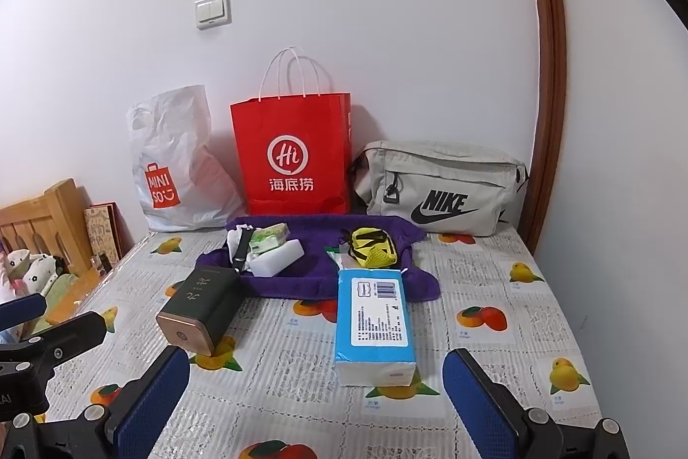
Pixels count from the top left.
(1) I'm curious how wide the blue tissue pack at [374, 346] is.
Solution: roughly 85 millimetres
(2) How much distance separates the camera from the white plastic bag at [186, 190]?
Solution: roughly 575 millimetres
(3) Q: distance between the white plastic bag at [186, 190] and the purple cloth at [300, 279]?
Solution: roughly 328 millimetres
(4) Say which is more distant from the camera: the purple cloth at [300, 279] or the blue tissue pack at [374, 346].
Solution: the purple cloth
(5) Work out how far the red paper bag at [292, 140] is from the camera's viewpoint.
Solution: roughly 563 millimetres
